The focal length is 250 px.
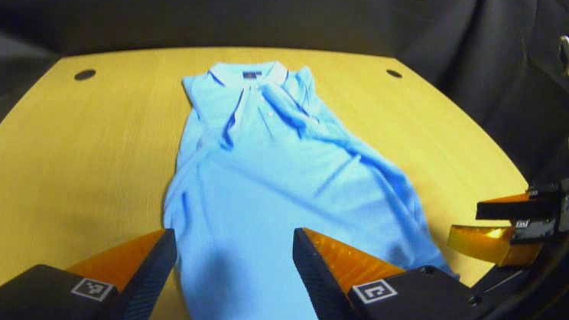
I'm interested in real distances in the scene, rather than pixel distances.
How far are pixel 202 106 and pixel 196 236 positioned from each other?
0.766 ft

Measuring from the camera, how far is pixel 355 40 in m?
0.624

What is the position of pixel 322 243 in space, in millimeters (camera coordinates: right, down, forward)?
(22, 53, 129)

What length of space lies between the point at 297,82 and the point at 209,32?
0.258 meters

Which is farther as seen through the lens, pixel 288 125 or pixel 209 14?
pixel 209 14

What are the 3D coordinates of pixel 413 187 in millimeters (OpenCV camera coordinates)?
(167, 46, 284)

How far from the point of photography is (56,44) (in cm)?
32.6

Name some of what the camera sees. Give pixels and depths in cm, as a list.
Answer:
- worktop (70, 165): 21.4 cm

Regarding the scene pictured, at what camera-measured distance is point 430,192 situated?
1.026 feet

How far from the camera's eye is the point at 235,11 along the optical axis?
448 mm

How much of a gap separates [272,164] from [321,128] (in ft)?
0.336

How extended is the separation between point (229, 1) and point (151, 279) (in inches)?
22.11

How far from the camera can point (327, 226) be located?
24.3cm

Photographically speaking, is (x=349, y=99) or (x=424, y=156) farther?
(x=349, y=99)

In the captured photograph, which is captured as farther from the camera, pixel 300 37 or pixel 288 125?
pixel 300 37

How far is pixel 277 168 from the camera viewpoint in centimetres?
28.6

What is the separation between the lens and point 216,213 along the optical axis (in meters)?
0.225

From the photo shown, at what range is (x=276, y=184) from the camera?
0.875 ft
